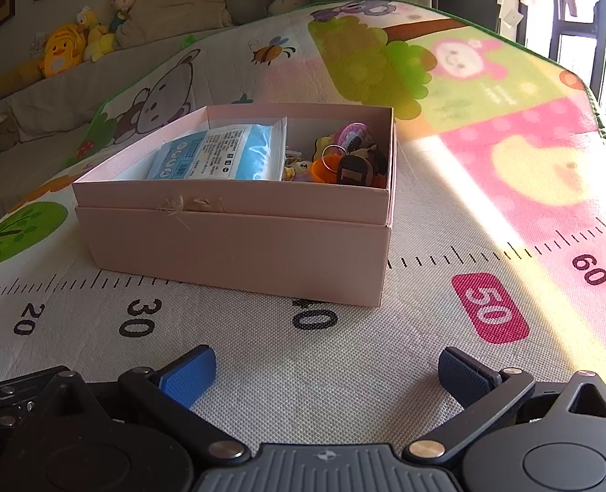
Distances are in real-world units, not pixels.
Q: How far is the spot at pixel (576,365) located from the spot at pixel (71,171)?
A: ~23.9 inches
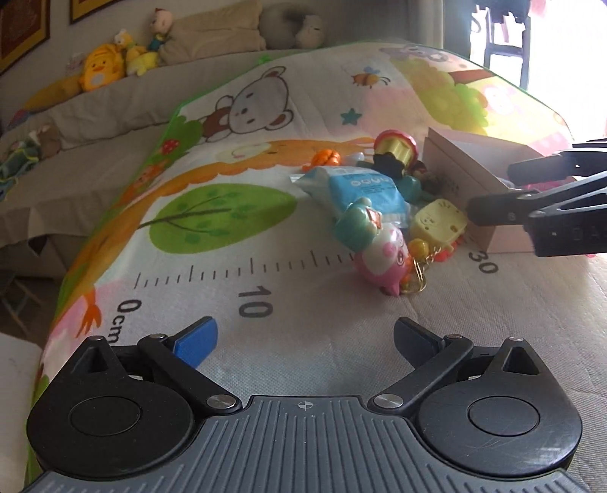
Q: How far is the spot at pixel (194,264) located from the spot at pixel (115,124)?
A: ~51.8 inches
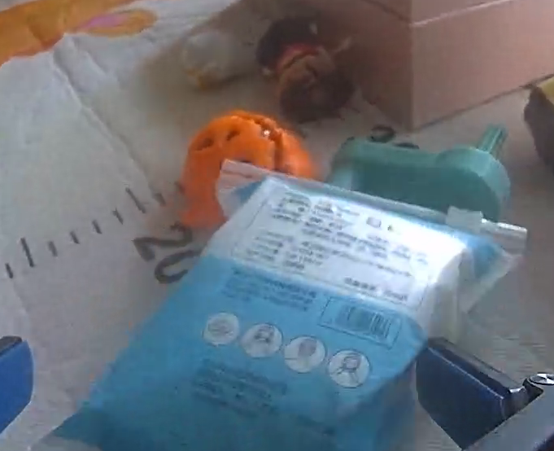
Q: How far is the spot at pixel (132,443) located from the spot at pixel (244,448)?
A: ~1.0 inches
